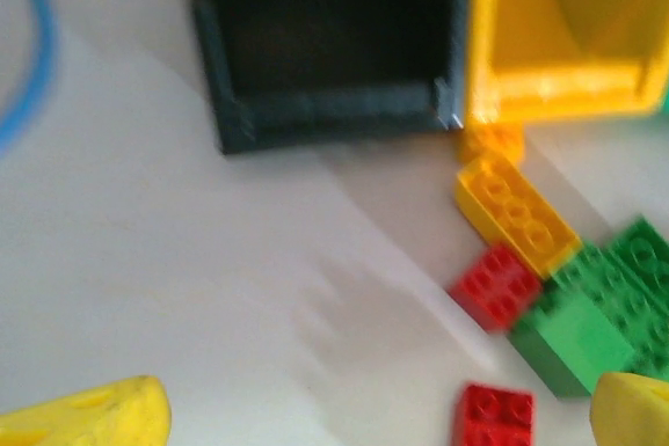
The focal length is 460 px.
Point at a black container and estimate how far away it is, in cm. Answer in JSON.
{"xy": [328, 44], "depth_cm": 27.0}
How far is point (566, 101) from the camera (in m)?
0.242
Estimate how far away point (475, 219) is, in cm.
23.7
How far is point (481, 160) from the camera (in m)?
0.239
